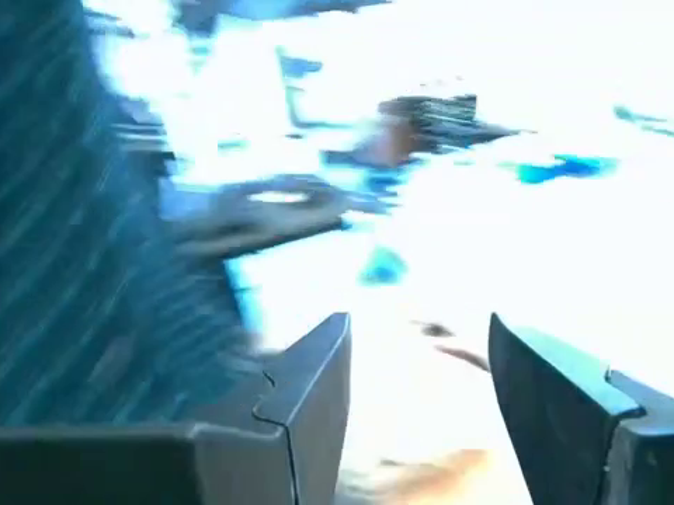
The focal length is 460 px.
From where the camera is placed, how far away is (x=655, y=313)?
757 mm

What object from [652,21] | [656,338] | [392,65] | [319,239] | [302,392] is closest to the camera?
[302,392]

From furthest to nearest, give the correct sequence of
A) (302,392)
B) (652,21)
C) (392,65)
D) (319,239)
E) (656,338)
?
(392,65) → (652,21) → (319,239) → (656,338) → (302,392)

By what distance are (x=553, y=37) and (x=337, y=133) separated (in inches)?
52.86

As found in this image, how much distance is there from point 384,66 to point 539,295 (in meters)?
2.33

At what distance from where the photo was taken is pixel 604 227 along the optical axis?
1137 millimetres

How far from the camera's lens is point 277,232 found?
1058 mm

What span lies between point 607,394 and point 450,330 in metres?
0.72

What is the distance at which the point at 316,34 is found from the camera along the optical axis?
2.92 metres

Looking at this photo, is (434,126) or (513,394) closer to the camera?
(513,394)

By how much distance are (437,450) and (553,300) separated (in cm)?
47.5

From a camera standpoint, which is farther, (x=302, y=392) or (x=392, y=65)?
(x=392, y=65)

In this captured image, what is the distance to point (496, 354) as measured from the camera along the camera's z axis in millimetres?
95

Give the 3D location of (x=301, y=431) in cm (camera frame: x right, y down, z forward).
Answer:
(-0.5, 2.5, 6.3)

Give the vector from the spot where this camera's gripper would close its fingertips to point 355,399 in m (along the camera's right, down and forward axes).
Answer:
(0.007, 0.181, 0.513)

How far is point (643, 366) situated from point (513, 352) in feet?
2.36

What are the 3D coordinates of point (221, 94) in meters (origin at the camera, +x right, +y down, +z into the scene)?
(-0.652, -0.901, 2.663)

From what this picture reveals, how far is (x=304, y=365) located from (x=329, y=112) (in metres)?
3.01

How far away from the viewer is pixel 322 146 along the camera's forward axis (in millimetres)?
2795

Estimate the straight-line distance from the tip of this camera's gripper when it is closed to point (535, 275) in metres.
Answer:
0.96

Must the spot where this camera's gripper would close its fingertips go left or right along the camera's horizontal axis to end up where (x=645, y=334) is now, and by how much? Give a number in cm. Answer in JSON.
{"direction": "right", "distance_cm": 49.4}

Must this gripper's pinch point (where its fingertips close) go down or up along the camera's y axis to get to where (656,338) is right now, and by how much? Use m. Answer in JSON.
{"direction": "down", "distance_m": 0.122}

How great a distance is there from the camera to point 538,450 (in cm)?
7.7

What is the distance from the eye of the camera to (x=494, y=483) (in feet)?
1.70

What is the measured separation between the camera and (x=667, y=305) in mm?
771

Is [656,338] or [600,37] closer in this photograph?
[656,338]

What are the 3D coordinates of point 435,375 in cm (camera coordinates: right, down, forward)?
(14.2, 17.4, 63.5)
